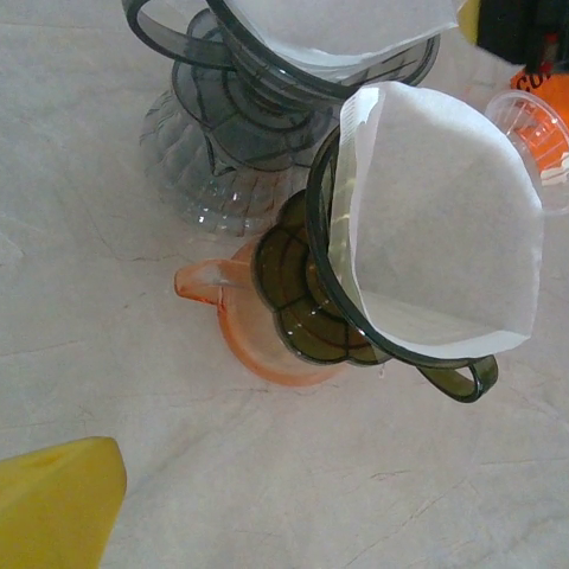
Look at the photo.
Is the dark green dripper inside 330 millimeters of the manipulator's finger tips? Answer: yes
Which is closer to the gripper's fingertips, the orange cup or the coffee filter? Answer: the coffee filter
